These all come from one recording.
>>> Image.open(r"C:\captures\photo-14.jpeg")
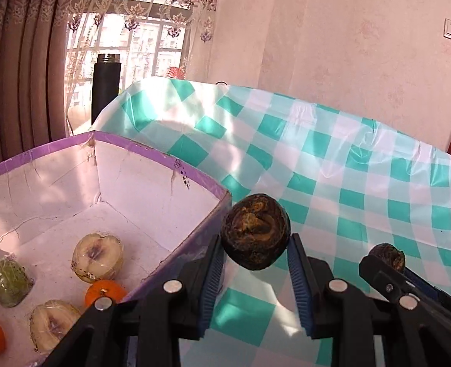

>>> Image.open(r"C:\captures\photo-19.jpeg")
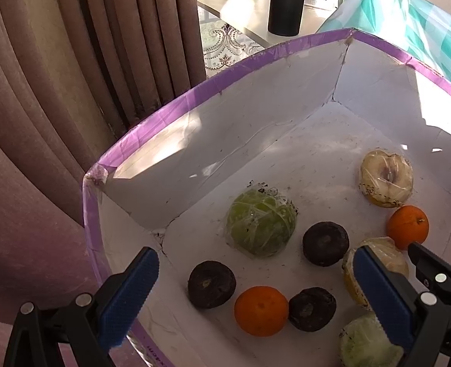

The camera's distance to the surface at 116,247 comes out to 13 cm.
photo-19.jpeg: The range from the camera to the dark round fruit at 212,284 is 18 cm.
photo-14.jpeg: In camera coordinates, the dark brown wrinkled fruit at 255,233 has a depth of 11 cm.
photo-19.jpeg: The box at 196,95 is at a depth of 16 cm.
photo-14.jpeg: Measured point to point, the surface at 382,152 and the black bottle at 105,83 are 65 cm apart.
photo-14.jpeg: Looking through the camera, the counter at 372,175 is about 47 cm away.
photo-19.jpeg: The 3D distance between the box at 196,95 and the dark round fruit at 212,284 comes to 14 cm.
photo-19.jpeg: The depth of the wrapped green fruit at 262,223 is 19 cm.
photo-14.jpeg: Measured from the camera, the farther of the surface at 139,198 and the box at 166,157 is the surface at 139,198.
